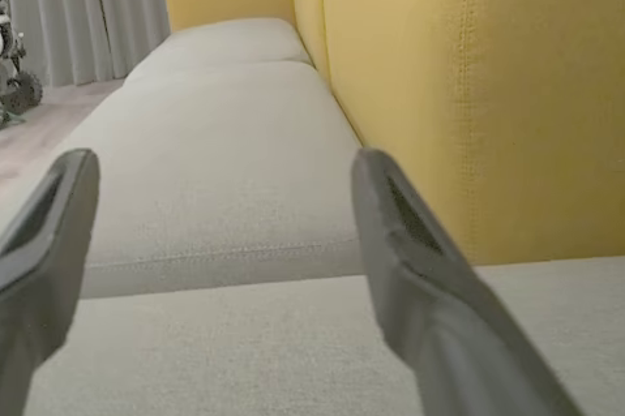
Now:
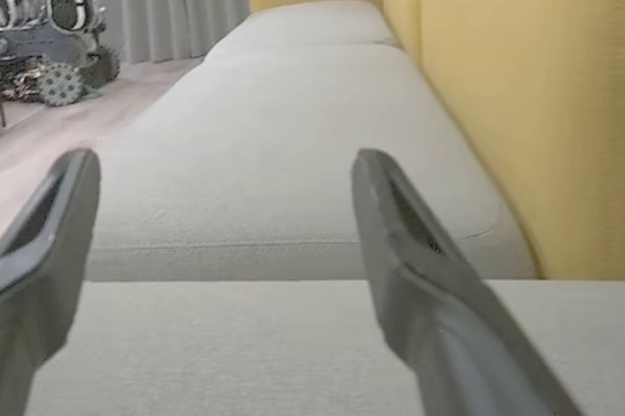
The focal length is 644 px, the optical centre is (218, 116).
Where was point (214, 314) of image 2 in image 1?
[127, 324]
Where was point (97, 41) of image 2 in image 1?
[17, 66]
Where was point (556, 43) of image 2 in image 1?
[423, 62]
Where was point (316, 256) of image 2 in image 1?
[226, 265]
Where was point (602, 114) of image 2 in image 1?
[461, 122]
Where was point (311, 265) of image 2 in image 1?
[222, 274]
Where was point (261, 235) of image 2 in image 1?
[175, 249]
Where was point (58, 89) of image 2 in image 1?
out of view
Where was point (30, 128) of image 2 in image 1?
out of view
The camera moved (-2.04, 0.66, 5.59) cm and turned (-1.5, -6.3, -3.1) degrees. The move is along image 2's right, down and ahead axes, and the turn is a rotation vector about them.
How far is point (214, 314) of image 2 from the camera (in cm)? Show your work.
Same point in image 1: (127, 324)
Lens distortion: small
With the camera's turn undone = (127, 324) rotated by (1.5, 6.3, 3.1) degrees = (188, 300)
Disparity in x = 188 - 214 = -26 px
Pixels from centre = 188 - 218 = -30 px
Depth = (focal length * move right - pixels from centre * move ahead) / disparity = (644 * (-2.04) - (-30) * 5.59) / (-26) = (-1313.76 - (-167.7)) / (-26) = -1146.06 / (-26) = 44.1 cm
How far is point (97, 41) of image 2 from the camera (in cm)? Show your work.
Same point in image 1: (17, 66)
Lens distortion: small
With the camera's turn undone = (17, 66) rotated by (1.5, 6.3, 3.1) degrees = (95, 42)
Disparity in x = 95 - 97 = -2 px, too small to triangulate
Depth: about 333.9 cm
